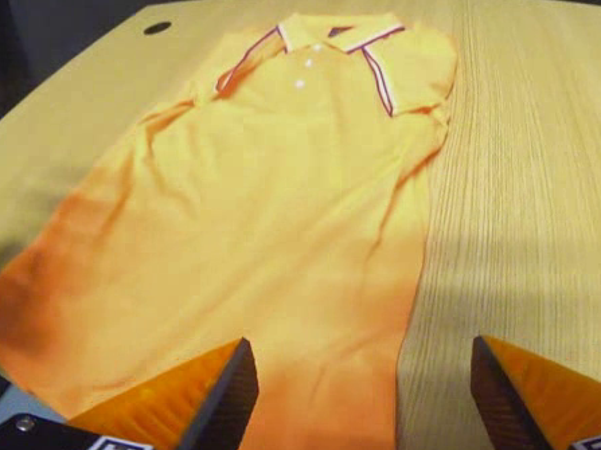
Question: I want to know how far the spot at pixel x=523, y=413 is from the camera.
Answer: 9.3 cm

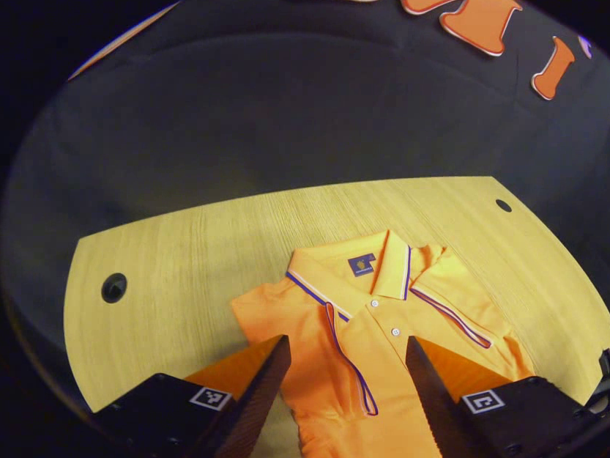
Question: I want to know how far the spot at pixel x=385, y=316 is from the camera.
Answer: 26.0 cm

